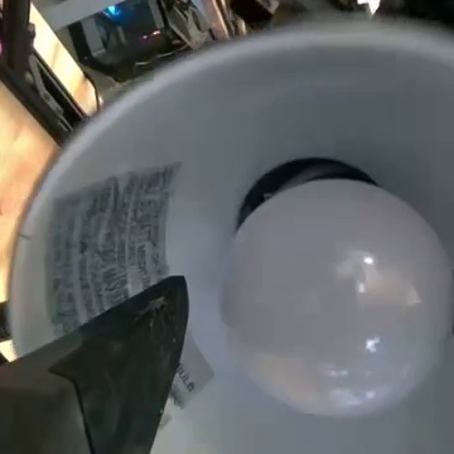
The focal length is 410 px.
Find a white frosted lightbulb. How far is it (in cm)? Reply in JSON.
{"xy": [338, 303], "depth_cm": 8.9}
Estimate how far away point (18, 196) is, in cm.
43.2
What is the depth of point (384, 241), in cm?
9.2
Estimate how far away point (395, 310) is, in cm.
8.9
